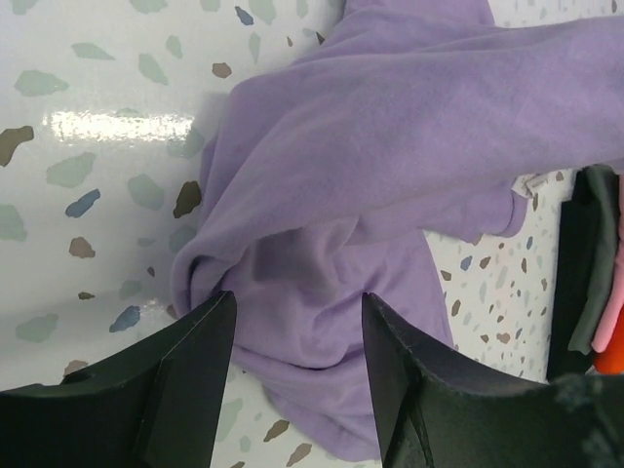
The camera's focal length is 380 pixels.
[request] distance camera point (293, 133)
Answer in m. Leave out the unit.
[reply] 0.145
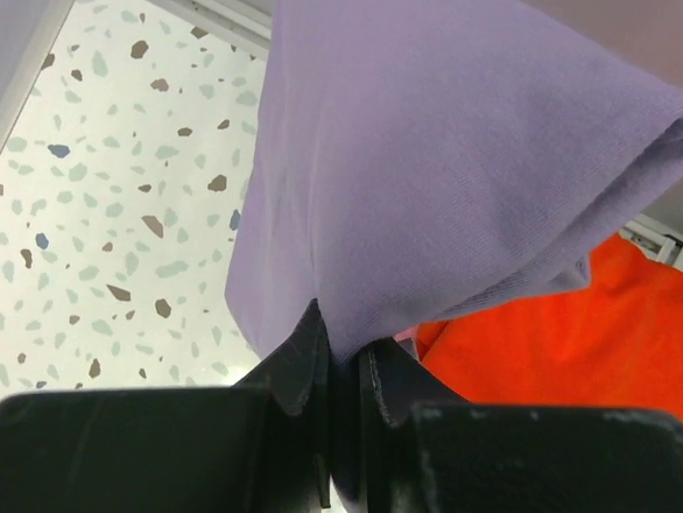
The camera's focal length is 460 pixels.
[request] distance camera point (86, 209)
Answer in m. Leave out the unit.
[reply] 0.450
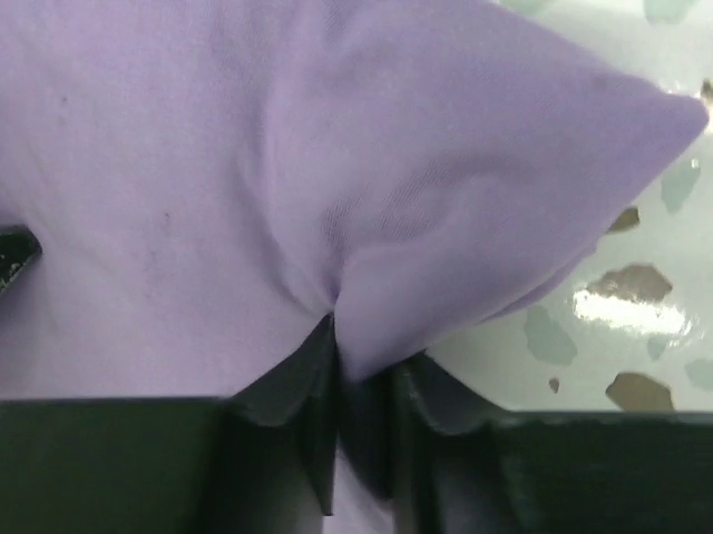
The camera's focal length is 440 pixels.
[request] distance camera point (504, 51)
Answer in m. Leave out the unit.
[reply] 0.111
